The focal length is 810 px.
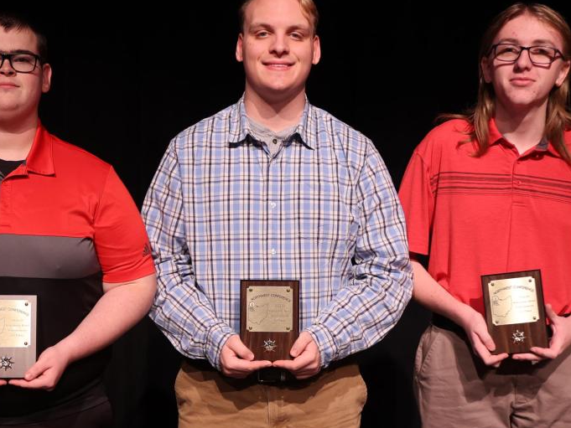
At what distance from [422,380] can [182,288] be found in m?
0.74

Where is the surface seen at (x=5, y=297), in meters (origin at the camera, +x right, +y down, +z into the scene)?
(-0.61, 0.18, 1.73)

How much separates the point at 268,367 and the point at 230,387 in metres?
0.13

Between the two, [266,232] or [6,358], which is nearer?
[6,358]

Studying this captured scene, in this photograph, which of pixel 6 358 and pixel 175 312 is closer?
pixel 6 358

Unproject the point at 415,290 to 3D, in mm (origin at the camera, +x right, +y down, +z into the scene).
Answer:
(357, 212, 2248)

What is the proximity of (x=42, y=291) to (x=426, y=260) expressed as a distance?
1.60m

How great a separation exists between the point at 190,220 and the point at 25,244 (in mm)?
455

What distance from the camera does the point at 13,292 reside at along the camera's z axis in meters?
1.79

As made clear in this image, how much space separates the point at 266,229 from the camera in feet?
6.78

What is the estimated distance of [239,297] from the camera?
2.04 m

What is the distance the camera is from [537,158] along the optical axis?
7.45 feet

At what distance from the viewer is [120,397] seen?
3.88 meters

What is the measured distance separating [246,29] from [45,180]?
649 millimetres

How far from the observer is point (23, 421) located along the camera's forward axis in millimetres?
1820

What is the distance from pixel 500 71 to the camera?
7.32ft

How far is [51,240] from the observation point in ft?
5.96

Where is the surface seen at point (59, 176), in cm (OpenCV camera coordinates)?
(-53, -9, 188)

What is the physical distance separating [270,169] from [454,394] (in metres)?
0.79

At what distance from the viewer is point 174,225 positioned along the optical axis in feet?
6.93

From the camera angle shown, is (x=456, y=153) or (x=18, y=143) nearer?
(x=18, y=143)
